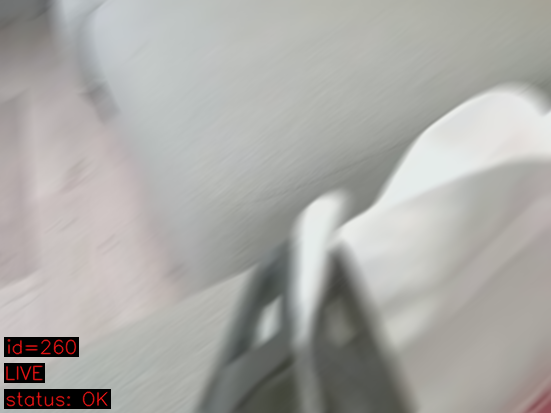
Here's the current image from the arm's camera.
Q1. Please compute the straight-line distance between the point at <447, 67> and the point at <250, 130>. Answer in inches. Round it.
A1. Estimated: 9 inches.

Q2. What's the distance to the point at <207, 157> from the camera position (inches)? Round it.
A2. The point at <207, 157> sits about 26 inches away.

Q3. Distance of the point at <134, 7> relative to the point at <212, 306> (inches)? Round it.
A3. Close to 38 inches.

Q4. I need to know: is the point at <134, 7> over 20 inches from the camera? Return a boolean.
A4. true

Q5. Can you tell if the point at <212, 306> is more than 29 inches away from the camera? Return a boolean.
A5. false

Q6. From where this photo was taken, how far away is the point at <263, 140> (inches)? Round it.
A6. That's 25 inches.

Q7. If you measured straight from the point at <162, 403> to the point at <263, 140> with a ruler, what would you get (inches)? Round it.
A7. roughly 14 inches

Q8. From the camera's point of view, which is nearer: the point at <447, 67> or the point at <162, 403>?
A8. I'd say the point at <162, 403>.

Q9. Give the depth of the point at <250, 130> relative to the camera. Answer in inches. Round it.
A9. It's about 26 inches away.

